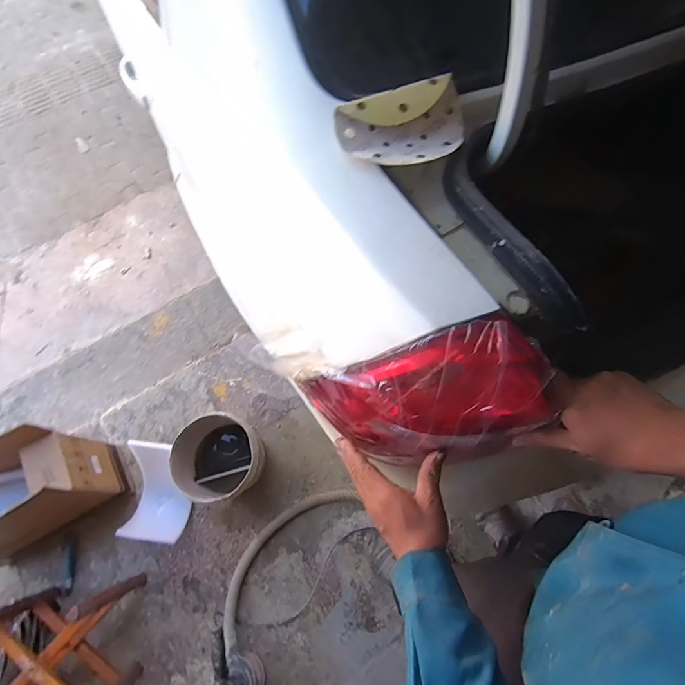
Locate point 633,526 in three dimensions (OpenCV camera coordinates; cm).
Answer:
(24.2, 15.3, 30.2)

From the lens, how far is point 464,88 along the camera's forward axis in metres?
0.42

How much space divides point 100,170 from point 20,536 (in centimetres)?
206.1

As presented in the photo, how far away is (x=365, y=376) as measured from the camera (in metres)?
0.38

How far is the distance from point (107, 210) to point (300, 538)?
1939 millimetres

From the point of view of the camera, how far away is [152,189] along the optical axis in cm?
202.6

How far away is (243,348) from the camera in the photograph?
1485 mm

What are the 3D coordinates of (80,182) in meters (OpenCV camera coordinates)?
(-1.563, -0.955, 2.163)

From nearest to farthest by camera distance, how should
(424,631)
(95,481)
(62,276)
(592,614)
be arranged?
1. (592,614)
2. (424,631)
3. (95,481)
4. (62,276)

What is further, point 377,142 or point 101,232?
point 101,232

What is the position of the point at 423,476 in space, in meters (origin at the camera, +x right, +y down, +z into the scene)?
(0.098, 0.162, 0.436)

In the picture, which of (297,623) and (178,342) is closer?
(297,623)

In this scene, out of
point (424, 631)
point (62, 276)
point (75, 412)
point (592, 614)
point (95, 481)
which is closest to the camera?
point (592, 614)

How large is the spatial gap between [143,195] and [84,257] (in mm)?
457

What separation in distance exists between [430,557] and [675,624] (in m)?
0.24

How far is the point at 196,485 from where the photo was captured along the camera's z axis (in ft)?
3.91

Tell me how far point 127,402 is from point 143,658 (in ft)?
2.76

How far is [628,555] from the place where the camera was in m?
0.29

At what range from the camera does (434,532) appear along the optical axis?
41.9 centimetres

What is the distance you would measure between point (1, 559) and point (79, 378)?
24.45 inches

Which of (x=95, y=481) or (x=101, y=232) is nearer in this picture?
(x=95, y=481)

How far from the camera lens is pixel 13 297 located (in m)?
1.76

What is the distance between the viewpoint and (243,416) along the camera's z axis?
1375 millimetres
